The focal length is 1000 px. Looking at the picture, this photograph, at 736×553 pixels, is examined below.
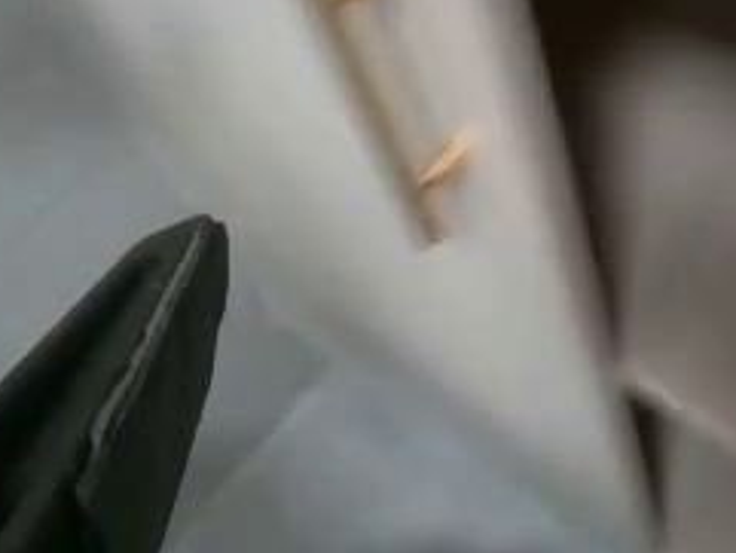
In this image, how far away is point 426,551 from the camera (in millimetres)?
986

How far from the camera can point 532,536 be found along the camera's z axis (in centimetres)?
95.3

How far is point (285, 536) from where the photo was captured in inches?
41.72

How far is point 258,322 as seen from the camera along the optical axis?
3.342 ft

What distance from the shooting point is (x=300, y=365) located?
3.516ft

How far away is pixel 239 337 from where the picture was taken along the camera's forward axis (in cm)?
102.1

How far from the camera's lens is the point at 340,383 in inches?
44.07
